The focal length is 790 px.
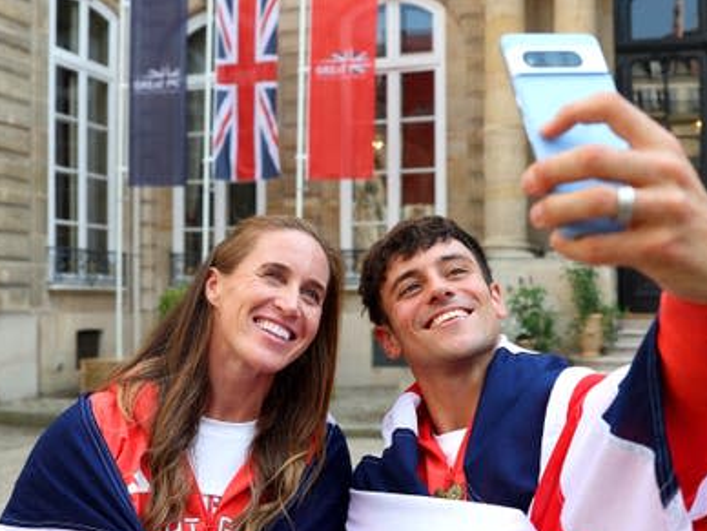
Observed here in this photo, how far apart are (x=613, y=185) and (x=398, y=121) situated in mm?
12400

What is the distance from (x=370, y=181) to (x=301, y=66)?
7.31ft

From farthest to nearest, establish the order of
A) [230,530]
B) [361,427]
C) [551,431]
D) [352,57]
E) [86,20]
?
1. [86,20]
2. [352,57]
3. [361,427]
4. [230,530]
5. [551,431]

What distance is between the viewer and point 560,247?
980 mm

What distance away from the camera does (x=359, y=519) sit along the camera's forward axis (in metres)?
1.93

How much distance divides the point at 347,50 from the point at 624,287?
5516 mm

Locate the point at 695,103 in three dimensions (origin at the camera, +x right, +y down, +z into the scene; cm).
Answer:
(519, -247, 1177)

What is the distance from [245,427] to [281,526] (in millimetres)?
327

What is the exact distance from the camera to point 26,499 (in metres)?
1.97

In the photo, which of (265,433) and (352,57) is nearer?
(265,433)

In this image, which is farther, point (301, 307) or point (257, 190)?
point (257, 190)

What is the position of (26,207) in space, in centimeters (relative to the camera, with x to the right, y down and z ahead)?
(-470, -83, 1203)

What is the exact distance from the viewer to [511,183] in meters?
11.1

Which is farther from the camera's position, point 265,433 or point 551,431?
point 265,433

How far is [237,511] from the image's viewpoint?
1982mm

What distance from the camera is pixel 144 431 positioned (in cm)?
206

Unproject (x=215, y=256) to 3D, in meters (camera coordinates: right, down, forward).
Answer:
(-0.38, -0.02, 2.29)

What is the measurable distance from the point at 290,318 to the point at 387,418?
1.20 feet

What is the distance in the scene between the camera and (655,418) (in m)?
1.21

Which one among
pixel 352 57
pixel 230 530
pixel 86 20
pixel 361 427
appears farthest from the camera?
pixel 86 20

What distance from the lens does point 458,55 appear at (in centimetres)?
1271

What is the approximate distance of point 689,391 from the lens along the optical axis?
1.15 m

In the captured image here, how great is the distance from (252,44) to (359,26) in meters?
1.57
